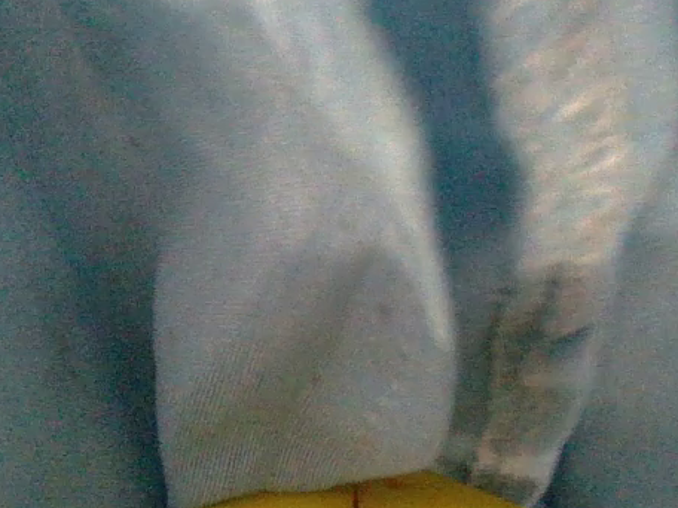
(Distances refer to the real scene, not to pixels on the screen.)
Find the distance between the point at (519, 421) and the point at (564, 383).
0.9 centimetres
I need to know: is the point at (436, 505) over 17 centimetres from the camera?
A. Yes
B. No
B.
What distance separates the point at (164, 61) from the camera?
A. 18.7 centimetres
B. 11.7 centimetres
C. 7.3 centimetres
C.
Could you tell me how far apart the point at (442, 34) and the point at (192, 311) really are?
A. 12.5 centimetres
B. 20.5 centimetres
C. 7.6 centimetres
D. 4.6 centimetres
D.
distance camera the point at (564, 383)
A. 16.3 centimetres
B. 8.0 centimetres
C. 33.2 centimetres
B.
From the point at (164, 61), how far is the point at (436, 505)?
A. 10.7 centimetres
B. 6.4 centimetres
B.
